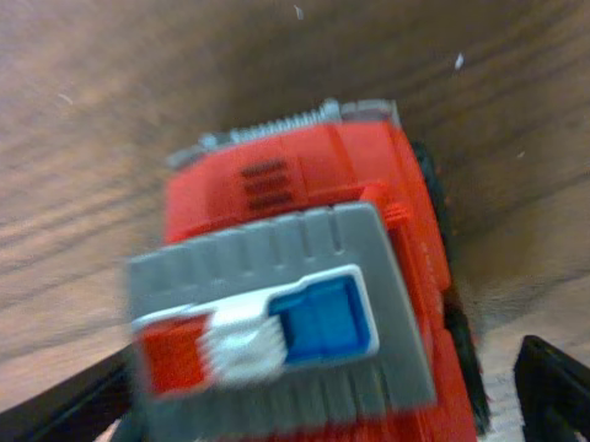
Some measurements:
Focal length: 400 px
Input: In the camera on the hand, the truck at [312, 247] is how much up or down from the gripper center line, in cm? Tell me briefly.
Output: Go 4.2 cm up.
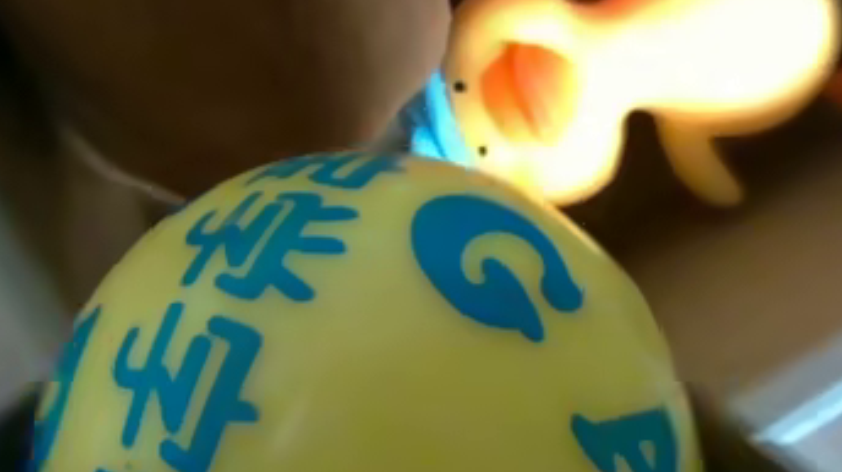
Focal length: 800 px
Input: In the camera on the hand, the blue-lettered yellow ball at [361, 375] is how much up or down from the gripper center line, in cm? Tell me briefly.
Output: Go 2.9 cm up.
